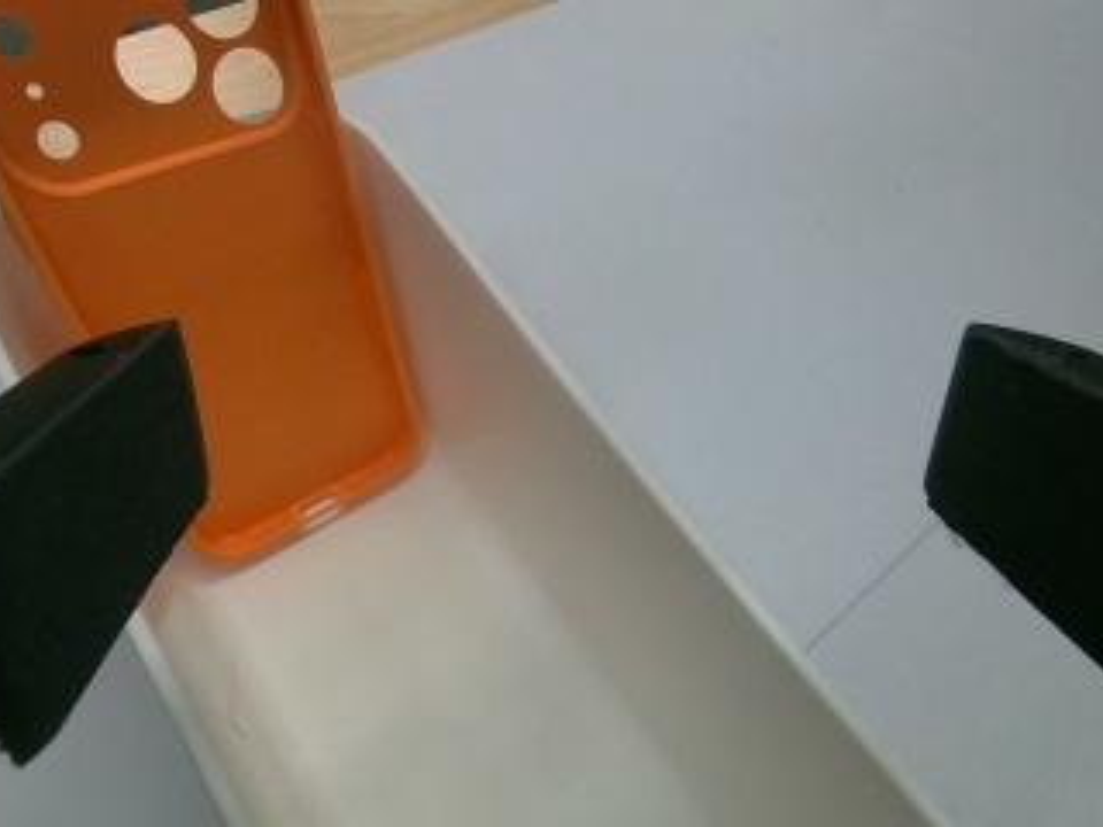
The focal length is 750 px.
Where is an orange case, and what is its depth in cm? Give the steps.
Location: (180, 205)
Edge pixels: (53, 292), (338, 145)
Size in the image = √((338 − 53)² + (292 − 145)²) = 321 px
Real size ≈ 7.5 cm
Depth = focal length × real size ÷ size in the image = 750 × 7.5 ÷ 321 = 17.5 cm
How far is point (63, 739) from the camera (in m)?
0.193
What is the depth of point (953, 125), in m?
0.381
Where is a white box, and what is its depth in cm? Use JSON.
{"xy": [494, 659], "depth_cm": 21.7}
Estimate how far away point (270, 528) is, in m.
0.223
